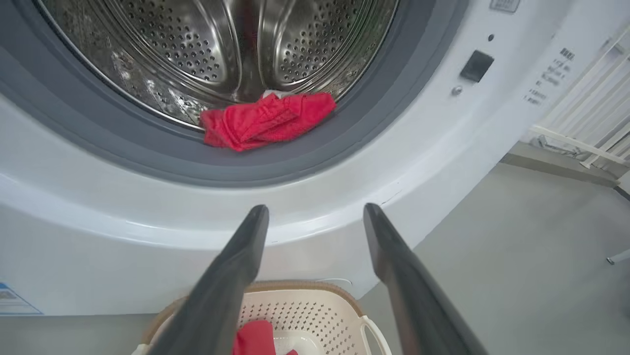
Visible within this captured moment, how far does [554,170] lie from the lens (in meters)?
1.72

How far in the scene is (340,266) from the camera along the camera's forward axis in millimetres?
372

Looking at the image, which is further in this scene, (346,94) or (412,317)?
(346,94)

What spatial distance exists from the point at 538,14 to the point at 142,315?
61.6 centimetres

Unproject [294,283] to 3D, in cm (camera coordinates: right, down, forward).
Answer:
(-3.4, 14.0, 36.6)

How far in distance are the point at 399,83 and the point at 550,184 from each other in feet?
6.67

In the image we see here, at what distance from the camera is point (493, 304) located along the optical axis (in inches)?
25.98

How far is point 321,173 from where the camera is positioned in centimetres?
25.6

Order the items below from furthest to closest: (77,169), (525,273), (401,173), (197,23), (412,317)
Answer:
(525,273) → (197,23) → (401,173) → (77,169) → (412,317)

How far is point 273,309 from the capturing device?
392 mm

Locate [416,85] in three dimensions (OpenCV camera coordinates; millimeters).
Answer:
(85, -91, 202)

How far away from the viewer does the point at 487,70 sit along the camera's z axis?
203 mm

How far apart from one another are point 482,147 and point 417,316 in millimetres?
250

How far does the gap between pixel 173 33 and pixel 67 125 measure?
14.92 inches

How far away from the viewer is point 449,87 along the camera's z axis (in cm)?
21.1

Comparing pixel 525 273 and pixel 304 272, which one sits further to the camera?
pixel 525 273

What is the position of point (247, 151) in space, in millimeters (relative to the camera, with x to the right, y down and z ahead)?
(-71, -41, 246)

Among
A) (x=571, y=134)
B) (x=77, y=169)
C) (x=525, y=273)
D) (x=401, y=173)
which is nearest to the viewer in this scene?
(x=77, y=169)

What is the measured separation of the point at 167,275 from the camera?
298mm

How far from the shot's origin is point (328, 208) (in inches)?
11.55

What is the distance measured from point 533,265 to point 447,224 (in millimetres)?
360

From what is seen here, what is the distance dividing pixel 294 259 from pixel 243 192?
0.13 meters
